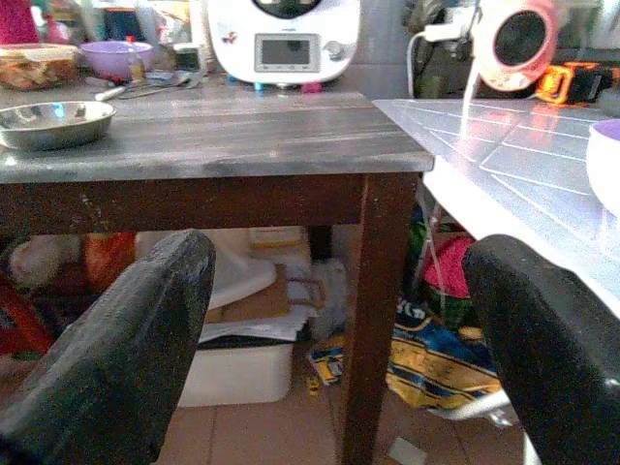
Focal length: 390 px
Work out how far the table leg near x=373, y=321 is from the camera's viewpoint. (in cm)
About 55.1 centimetres.
Work out how far the spot at x=179, y=32 is from the camera's viewpoint. (in cm)
About 89.5 centimetres.
Work out how far the spot at x=97, y=201 is from the camera's viewpoint. (in cm)
About 43.0 centimetres.
